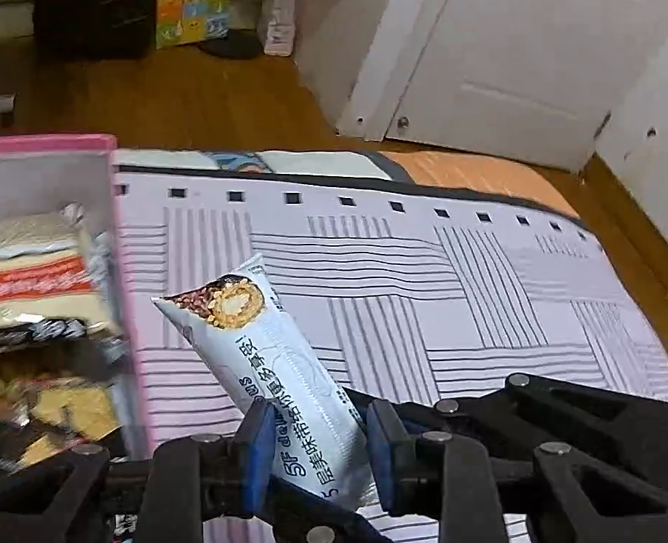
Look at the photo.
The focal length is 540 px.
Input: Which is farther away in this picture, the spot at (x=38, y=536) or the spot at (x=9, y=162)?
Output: the spot at (x=9, y=162)
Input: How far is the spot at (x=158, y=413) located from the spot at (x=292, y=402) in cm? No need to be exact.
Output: around 22cm
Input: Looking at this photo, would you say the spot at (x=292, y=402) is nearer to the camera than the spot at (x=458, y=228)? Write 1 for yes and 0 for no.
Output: 1
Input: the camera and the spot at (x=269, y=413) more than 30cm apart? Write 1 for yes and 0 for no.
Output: 0
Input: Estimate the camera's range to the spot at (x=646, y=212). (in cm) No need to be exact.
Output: around 158cm
